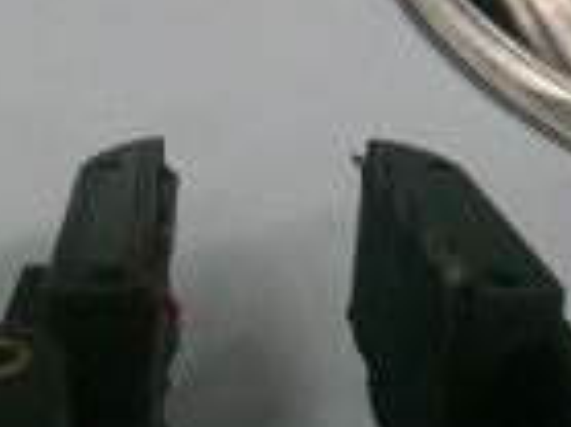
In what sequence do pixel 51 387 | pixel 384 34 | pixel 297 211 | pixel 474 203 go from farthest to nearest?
pixel 384 34 > pixel 297 211 > pixel 474 203 > pixel 51 387

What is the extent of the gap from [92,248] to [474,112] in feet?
0.303

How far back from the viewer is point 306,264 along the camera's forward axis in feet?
0.429

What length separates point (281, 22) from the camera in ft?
0.522

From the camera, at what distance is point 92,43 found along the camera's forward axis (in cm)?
14.9

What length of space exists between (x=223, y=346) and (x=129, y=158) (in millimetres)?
37

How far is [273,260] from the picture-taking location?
0.130m

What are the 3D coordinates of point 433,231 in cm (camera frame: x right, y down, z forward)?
(1.3, 0.2, 8.0)

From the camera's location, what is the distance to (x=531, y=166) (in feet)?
0.486

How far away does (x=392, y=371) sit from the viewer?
8.7cm

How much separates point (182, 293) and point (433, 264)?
55 millimetres

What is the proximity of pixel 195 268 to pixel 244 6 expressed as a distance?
56 mm

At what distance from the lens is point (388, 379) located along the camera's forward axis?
8.8 cm

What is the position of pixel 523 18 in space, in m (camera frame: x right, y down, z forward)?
(0.042, -0.035, 0.164)

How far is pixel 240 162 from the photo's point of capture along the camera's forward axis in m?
0.139

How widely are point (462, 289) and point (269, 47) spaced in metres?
0.091

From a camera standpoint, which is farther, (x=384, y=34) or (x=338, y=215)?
(x=384, y=34)

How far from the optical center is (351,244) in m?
0.134

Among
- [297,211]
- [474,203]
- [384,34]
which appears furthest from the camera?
[384,34]

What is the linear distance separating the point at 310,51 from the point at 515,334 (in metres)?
0.093

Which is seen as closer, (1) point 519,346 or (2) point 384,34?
(1) point 519,346

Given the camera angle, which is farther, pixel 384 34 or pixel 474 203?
pixel 384 34

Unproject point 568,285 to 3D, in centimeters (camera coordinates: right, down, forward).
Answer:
(4.1, 1.0, 13.6)
